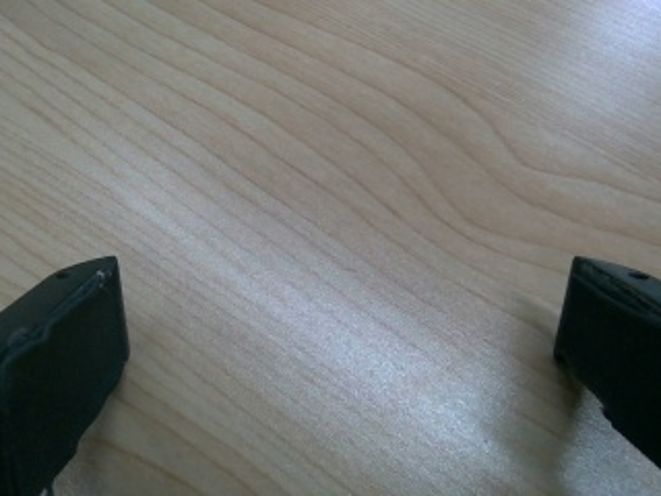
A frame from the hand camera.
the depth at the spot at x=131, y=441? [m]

0.087 m

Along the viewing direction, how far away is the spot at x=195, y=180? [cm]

11.5 cm

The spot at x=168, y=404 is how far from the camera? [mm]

90 mm

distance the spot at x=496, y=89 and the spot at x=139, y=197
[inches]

4.2 in

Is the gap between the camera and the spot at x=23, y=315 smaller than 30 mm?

No

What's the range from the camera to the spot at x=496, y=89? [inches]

5.3 in

